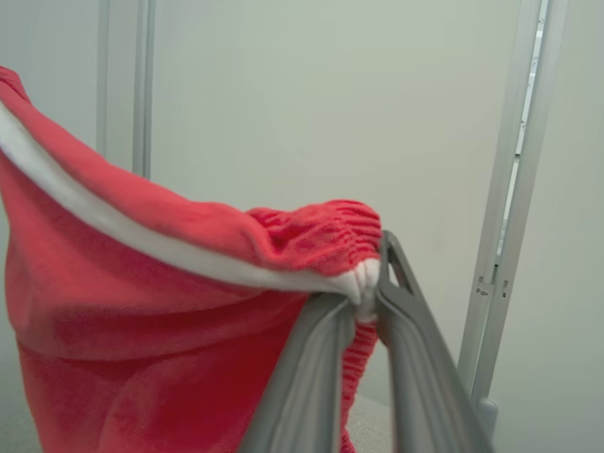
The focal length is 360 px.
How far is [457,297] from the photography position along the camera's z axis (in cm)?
58.9

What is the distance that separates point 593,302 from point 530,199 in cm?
23.5

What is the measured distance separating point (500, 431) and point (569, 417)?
128 millimetres

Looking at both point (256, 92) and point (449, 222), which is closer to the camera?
point (449, 222)

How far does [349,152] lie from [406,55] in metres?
0.193

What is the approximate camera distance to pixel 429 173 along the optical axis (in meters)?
0.585

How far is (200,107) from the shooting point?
81.4 centimetres

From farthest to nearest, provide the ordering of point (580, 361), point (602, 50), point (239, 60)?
point (239, 60) > point (580, 361) > point (602, 50)

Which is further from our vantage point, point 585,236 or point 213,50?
point 213,50

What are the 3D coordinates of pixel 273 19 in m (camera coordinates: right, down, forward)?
(-0.055, -0.405, 0.687)

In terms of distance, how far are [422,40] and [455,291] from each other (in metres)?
0.430

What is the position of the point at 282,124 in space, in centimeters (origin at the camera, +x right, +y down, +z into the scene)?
(-3.8, -20.5, 71.4)

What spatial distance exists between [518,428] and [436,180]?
502mm

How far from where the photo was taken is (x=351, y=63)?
2.036 ft

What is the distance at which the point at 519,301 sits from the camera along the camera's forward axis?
56.8 centimetres

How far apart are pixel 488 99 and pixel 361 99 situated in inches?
8.45

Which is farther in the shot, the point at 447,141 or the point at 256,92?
the point at 256,92

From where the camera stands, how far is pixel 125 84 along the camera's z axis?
88.3 cm

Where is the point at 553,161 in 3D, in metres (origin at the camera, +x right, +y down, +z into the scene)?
(0.390, -0.100, 0.500)

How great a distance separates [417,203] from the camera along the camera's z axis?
1.983 feet

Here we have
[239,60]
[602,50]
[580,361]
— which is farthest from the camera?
[239,60]

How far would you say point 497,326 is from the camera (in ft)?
1.895

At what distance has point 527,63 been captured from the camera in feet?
1.573
